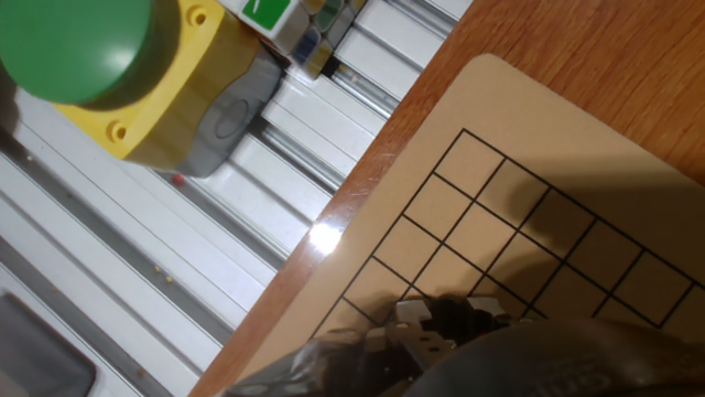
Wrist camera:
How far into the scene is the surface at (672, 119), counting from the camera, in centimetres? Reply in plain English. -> I'd estimate 21.3 centimeters.
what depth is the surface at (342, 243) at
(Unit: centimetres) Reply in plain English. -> Approximately 23.4 centimeters.
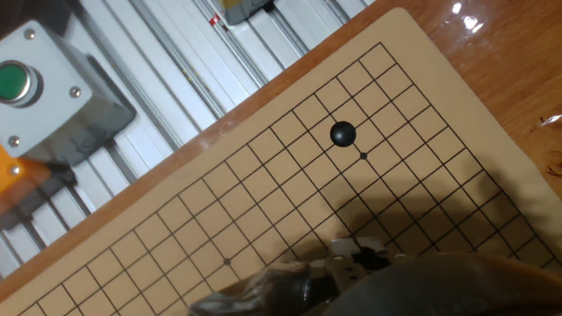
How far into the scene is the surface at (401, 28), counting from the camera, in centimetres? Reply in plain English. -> I'd estimate 34.3 centimeters.
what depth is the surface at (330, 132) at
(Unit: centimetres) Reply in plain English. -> Approximately 33.5 centimeters.
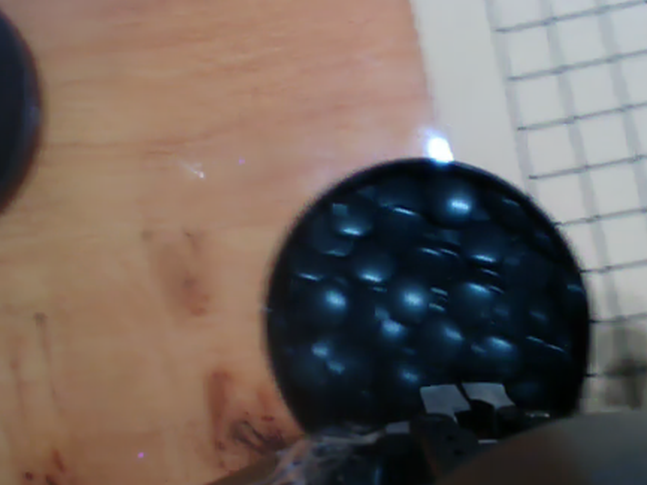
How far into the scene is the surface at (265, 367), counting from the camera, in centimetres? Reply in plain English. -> I'd estimate 31.7 centimeters.
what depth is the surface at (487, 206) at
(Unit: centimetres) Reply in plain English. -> Approximately 27.1 centimeters.
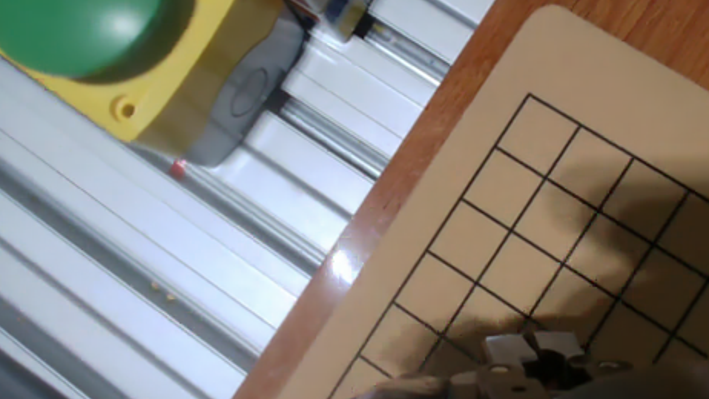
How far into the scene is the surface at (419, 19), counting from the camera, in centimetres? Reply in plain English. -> I'd estimate 27.6 centimeters.
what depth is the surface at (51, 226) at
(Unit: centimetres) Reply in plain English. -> Approximately 30.1 centimeters.
